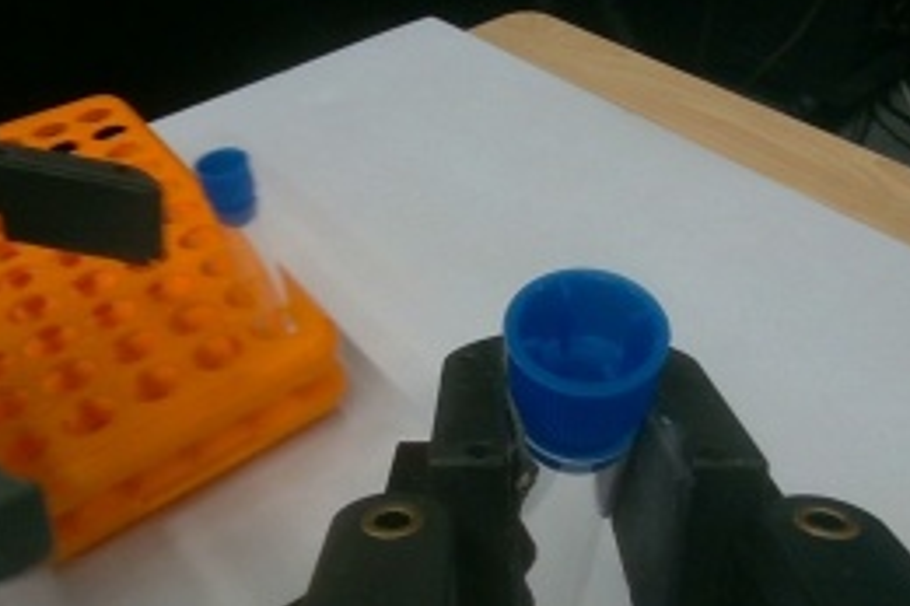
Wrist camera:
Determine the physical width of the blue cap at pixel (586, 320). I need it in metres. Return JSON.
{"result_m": 0.016}

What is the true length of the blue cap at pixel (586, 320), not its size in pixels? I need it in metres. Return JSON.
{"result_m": 0.023}

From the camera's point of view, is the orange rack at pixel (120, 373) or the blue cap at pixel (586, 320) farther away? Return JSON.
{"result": "orange rack"}

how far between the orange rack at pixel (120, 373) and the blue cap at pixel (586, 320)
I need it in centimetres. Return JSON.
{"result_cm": 21.8}

